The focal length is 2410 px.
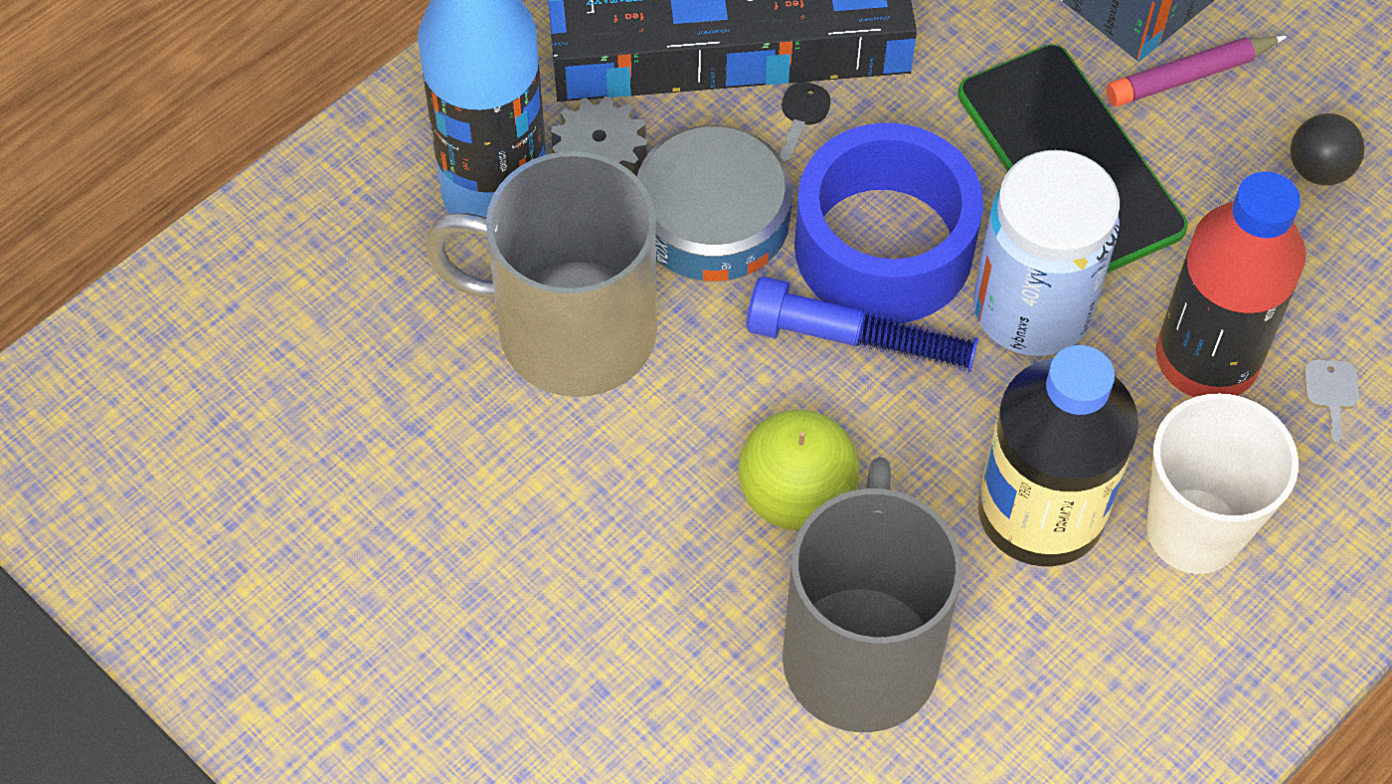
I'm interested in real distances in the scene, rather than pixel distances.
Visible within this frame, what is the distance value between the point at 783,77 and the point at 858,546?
322 mm

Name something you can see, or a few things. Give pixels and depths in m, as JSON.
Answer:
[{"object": "bottle", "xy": [1057, 458], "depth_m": 1.140}, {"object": "bolt", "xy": [848, 325], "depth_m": 1.270}]

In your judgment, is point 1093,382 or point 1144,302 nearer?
point 1093,382

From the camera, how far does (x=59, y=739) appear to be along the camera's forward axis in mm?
1167

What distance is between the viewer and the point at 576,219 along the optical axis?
127.5cm

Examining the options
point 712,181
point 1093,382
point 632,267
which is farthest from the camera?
point 712,181

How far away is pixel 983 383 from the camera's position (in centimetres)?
128.1

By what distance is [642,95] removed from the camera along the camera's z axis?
137.1 cm

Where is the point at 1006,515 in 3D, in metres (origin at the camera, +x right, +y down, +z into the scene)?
(0.155, 0.062, 1.202)

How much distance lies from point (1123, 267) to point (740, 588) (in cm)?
28.6

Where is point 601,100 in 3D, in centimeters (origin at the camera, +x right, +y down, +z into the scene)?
(-5.4, -16.5, 137.0)

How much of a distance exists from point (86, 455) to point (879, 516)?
0.421m

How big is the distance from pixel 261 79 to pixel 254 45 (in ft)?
0.145

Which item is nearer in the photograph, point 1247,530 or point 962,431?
point 1247,530

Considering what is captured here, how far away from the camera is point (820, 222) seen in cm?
127.3

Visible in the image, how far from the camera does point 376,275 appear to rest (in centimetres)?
131.2

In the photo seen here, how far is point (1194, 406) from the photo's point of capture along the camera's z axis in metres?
1.185

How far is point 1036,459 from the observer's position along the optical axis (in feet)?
3.755
